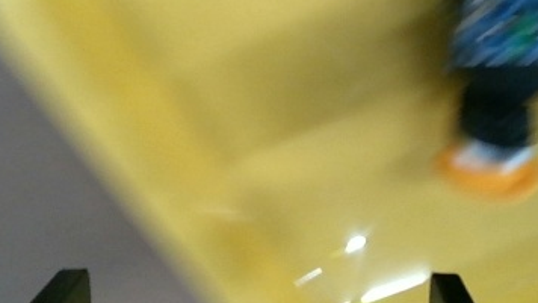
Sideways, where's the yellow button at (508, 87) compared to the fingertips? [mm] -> 79 mm to the right to line up with the yellow button at (508, 87).
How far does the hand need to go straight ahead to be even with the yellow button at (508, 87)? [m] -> About 0.038 m.
